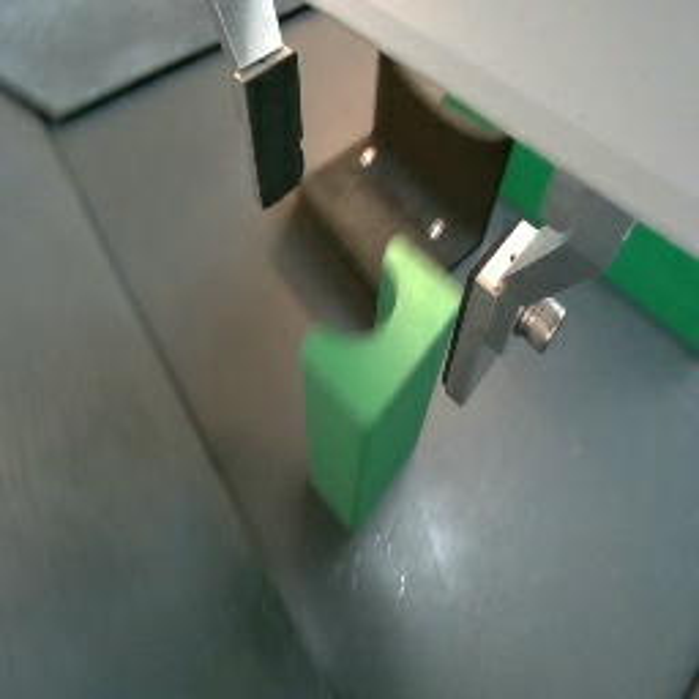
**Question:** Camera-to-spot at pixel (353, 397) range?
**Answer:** 15 cm

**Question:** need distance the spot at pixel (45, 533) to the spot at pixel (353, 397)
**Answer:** 12 cm

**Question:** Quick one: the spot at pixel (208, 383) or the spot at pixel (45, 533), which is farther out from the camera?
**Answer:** the spot at pixel (208, 383)

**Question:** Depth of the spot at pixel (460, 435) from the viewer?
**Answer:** 25 cm

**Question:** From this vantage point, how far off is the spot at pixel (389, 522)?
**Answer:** 23 cm

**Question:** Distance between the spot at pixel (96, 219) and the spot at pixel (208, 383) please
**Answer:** 15 cm

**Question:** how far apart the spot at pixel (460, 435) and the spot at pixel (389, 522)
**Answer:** 6 cm

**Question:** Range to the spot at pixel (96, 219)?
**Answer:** 32 cm

